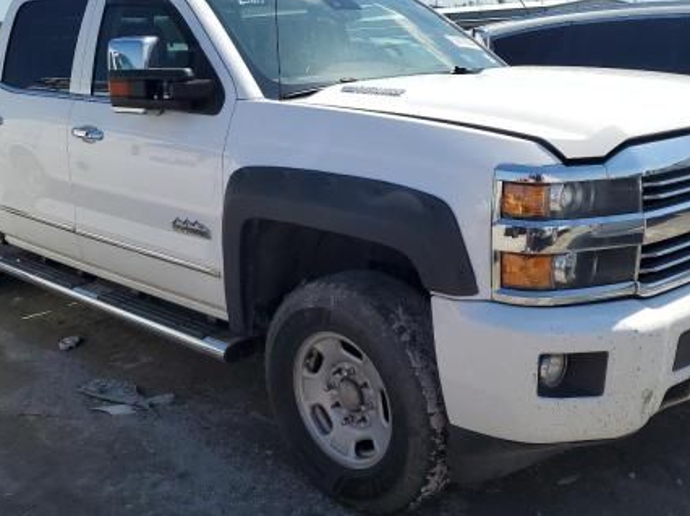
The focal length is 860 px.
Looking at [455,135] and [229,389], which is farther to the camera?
[229,389]

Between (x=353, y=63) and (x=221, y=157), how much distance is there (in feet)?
2.57

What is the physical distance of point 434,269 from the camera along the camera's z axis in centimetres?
271

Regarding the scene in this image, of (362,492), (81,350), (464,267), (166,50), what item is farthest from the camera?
(81,350)

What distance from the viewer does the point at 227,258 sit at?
3517mm

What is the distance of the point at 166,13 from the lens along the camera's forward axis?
155 inches

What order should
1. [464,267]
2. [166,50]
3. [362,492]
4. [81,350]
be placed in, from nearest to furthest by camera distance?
[464,267], [362,492], [166,50], [81,350]

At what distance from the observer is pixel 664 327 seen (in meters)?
2.63

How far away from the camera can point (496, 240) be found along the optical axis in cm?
260

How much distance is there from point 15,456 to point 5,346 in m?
1.53

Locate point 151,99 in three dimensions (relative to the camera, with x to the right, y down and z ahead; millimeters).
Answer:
(-797, -654, 3510)

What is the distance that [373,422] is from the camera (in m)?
3.21

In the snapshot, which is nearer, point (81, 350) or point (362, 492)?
point (362, 492)

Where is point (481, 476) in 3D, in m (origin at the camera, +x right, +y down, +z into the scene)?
(0.46, 0.73, 2.92)

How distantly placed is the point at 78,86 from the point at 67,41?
14.5 inches

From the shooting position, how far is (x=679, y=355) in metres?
2.74

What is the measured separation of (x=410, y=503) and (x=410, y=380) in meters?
0.50

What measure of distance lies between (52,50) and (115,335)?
1745 mm

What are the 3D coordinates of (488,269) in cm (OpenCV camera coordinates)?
(44, 3, 264)

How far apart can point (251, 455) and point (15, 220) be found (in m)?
2.30

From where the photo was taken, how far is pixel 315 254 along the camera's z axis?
357cm

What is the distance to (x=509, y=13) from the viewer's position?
1337cm

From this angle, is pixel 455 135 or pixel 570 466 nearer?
pixel 455 135
